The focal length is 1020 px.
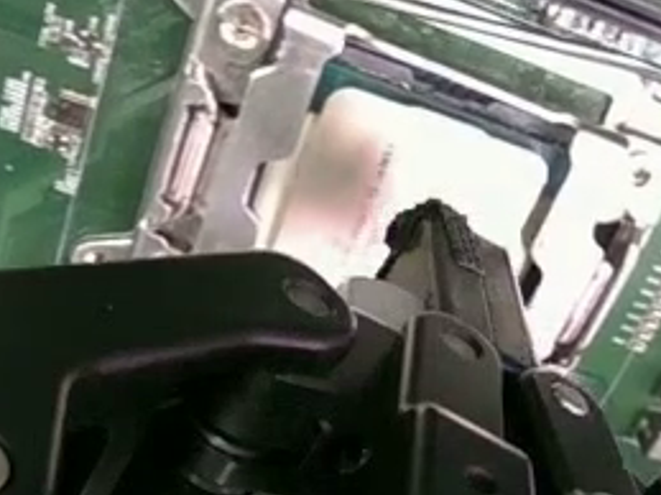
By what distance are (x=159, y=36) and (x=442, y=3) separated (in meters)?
0.05

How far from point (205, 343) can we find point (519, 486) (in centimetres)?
3.4

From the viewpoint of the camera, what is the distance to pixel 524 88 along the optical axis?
0.17 metres

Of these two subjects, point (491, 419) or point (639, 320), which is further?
point (639, 320)

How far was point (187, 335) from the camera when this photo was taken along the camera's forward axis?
0.10 m

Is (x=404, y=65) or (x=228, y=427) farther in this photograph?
(x=404, y=65)

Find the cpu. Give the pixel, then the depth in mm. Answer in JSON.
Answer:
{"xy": [384, 159], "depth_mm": 168}

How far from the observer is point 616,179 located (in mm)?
171

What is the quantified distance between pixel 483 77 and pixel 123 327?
92mm

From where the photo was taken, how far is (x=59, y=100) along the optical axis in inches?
6.84

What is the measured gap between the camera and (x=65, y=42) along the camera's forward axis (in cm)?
17.0

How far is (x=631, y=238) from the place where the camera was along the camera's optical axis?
0.18m

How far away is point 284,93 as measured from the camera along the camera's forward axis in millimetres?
165

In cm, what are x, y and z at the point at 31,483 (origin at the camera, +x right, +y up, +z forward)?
(-2.2, -1.8, 7.4)

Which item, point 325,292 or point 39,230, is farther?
point 39,230

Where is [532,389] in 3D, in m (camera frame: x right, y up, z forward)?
(0.025, -0.018, 0.125)

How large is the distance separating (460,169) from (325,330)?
6.4 centimetres

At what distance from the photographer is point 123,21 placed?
16.8 cm
